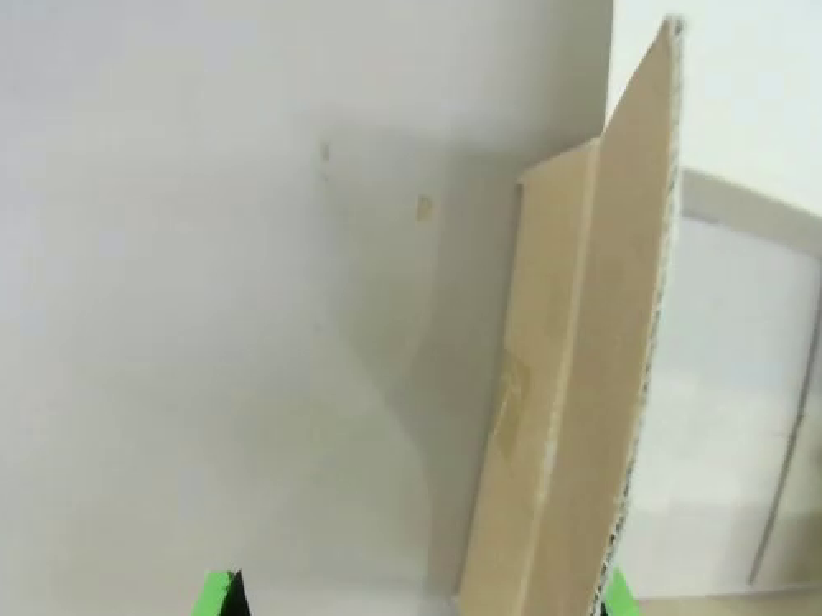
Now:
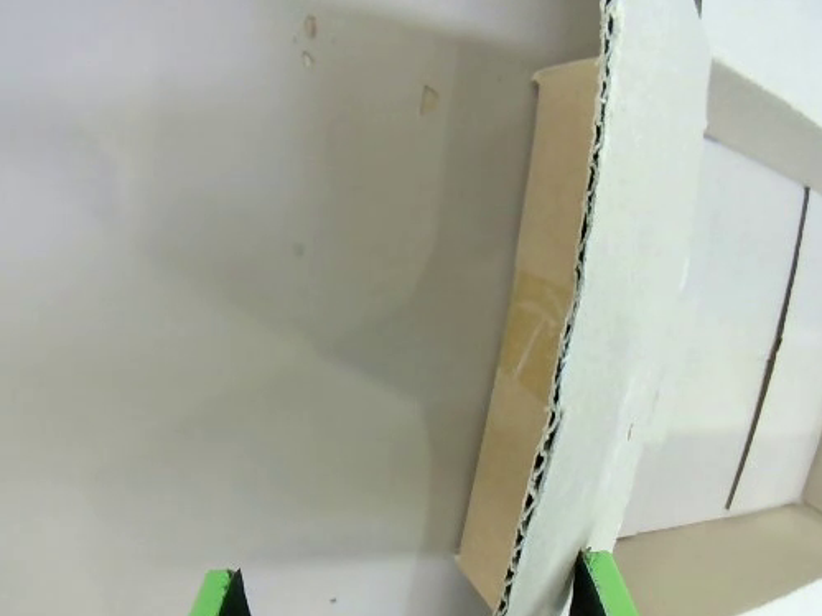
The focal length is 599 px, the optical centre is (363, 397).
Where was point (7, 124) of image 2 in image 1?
[102, 223]
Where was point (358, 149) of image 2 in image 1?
[364, 248]
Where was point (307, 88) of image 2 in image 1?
[323, 200]
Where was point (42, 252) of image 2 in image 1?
[125, 320]
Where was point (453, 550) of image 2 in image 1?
[453, 593]
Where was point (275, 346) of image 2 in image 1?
[298, 403]
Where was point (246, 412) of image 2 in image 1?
[274, 454]
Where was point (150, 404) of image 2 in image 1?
[200, 440]
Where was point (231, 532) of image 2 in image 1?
[259, 552]
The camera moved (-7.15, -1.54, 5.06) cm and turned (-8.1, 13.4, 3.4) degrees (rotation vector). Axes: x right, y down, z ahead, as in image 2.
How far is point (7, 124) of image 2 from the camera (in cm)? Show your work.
Match in image 1: (102, 223)
Lens distortion: too large to triangulate
Depth: about 18.5 cm
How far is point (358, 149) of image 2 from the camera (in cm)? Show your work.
Match in image 1: (364, 248)
Lens distortion: too large to triangulate
Depth: about 22.9 cm
